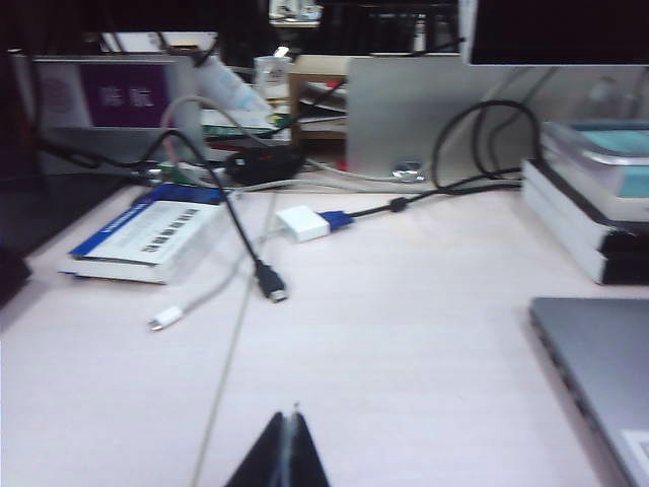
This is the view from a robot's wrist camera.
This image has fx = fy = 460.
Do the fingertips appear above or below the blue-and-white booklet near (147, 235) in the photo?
Below.

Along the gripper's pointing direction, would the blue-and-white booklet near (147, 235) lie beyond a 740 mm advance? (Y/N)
N.

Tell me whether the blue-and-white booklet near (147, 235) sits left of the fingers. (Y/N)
Y.

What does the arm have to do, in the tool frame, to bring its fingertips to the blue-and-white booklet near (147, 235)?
Left 179 mm, down 136 mm, forward 341 mm.

